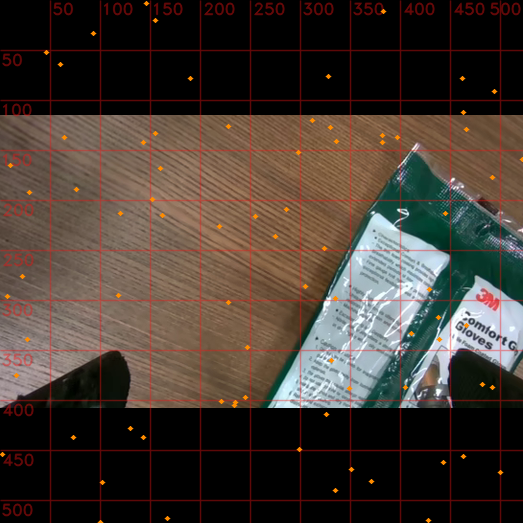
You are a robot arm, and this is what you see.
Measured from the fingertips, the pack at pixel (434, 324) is 5 in away.
